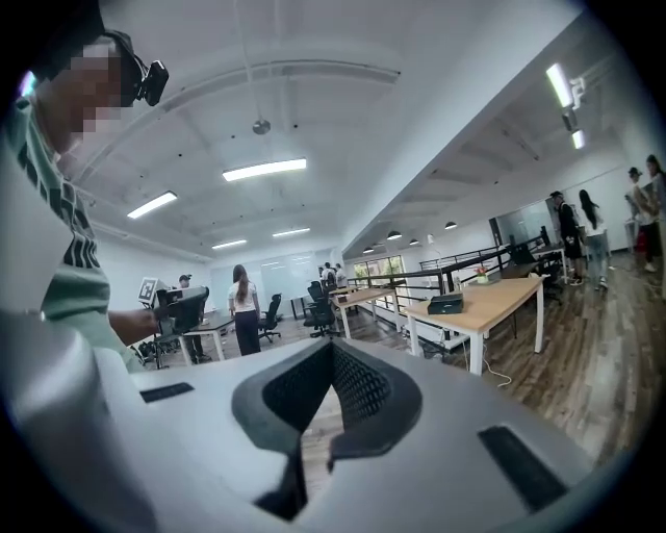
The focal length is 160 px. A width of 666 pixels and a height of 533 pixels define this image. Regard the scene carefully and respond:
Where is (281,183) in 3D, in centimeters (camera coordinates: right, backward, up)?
(-132.6, -361.8, 203.5)

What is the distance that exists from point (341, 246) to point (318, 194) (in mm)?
2294

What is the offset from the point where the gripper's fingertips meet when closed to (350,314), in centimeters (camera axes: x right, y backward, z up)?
(48.2, -433.4, -143.4)

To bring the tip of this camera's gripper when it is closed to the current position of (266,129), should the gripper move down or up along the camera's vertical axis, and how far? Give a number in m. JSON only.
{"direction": "up", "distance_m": 1.468}

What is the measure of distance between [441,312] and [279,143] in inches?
132.79

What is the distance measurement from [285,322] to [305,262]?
2.302 m

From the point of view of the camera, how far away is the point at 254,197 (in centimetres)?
390.5

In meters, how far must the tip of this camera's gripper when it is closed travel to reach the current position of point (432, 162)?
1.986

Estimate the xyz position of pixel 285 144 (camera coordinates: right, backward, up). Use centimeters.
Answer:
(-88.7, -241.3, 220.7)

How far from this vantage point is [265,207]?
4.604m

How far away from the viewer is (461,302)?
0.919 metres

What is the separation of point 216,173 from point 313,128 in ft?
7.220

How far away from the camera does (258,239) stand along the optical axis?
5.801m

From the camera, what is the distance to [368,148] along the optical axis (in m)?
2.474

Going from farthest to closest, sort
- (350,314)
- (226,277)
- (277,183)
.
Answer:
(226,277) > (350,314) > (277,183)

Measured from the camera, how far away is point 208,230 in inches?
193.55

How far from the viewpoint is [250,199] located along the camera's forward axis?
394.2cm

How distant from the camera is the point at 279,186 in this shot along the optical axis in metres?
3.738

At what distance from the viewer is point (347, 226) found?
5.152 m

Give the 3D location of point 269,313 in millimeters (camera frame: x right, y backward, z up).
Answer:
(-1429, -3232, -1100)

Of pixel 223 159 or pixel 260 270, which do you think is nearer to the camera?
pixel 223 159

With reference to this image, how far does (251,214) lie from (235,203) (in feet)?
2.987

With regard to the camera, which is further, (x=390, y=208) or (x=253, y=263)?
(x=253, y=263)

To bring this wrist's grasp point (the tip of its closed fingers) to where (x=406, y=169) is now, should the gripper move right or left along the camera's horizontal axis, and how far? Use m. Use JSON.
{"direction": "right", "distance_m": 0.943}

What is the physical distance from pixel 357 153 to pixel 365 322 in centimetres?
376.2

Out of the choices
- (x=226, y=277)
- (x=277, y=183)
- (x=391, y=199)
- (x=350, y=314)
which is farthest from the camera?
(x=226, y=277)

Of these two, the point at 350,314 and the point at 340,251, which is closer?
the point at 350,314
